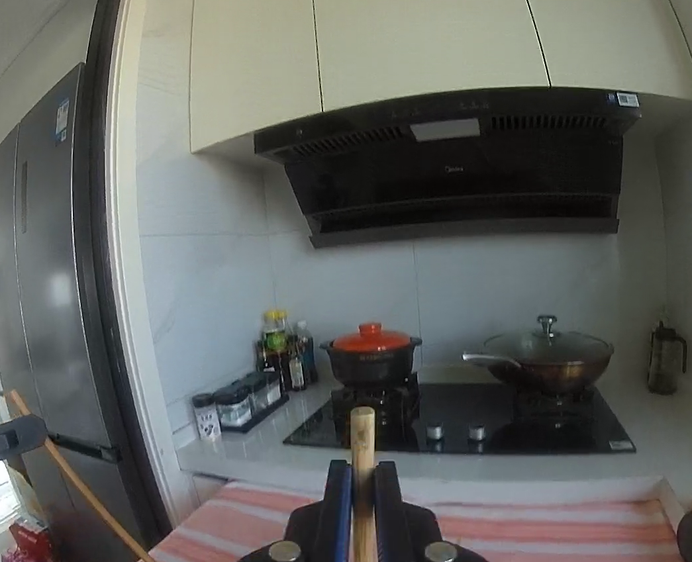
Estimate the real-world distance between the surface at column 288, row 19 and the surface at column 363, row 336. (Unit: cm) Return JSON.
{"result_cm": 84.1}
What is the distance between the surface at column 512, row 166 and the surface at column 292, row 24, measured point to point? (Unit: cm) Return JSON.
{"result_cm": 65.3}
what depth is the surface at column 36, row 250 at
(Unit: cm) Return JSON.
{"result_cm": 91.9}
